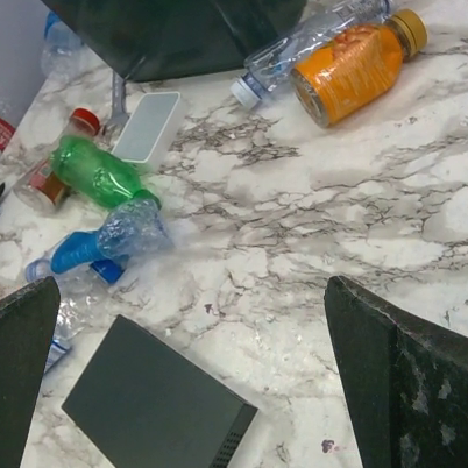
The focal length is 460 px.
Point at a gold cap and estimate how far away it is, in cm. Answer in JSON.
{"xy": [406, 19], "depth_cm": 39.6}
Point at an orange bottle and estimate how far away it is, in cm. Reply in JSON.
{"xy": [355, 69], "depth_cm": 39.2}
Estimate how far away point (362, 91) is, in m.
0.40
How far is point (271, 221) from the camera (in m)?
0.42
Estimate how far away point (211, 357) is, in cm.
38.9
